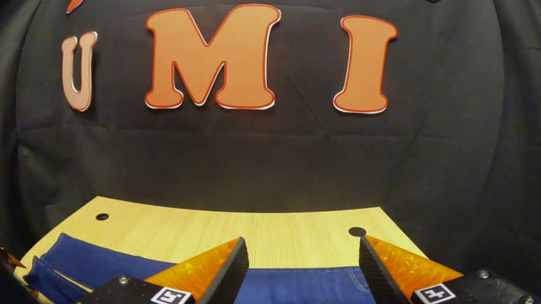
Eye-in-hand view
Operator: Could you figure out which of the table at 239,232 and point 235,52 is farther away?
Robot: table at 239,232
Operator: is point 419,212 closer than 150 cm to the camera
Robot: Yes
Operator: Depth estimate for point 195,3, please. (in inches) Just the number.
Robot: 17.5
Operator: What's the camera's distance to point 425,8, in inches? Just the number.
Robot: 17.2
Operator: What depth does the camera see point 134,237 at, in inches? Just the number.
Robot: 19.5
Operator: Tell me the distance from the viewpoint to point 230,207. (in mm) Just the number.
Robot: 637
